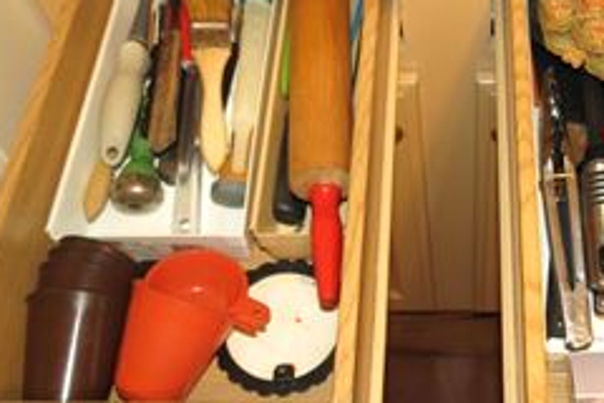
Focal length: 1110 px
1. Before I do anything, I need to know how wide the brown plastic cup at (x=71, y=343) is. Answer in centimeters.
8.3 cm
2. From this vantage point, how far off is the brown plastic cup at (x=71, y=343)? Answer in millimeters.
806 mm
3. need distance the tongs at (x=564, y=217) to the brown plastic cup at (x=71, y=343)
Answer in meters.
0.387 m
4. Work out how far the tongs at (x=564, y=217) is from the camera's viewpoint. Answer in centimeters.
88.2 cm
